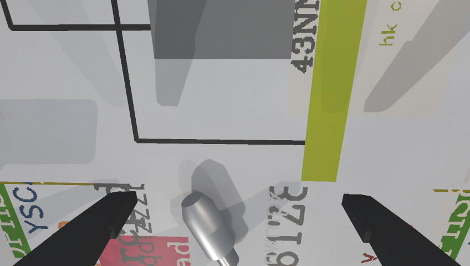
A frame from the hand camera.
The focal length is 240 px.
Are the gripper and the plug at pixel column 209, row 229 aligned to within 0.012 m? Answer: no
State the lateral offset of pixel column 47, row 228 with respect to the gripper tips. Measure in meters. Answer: 0.109 m to the left to line up with pixel column 47, row 228.
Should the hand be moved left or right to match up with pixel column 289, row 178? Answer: Right, as far as I can tell.
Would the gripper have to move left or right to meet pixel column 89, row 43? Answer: Left, that's it.
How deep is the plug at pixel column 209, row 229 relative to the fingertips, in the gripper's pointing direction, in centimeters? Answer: About 0.9 cm, forward only.
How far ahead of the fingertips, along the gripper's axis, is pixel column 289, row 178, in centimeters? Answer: Around 2.5 cm forward.
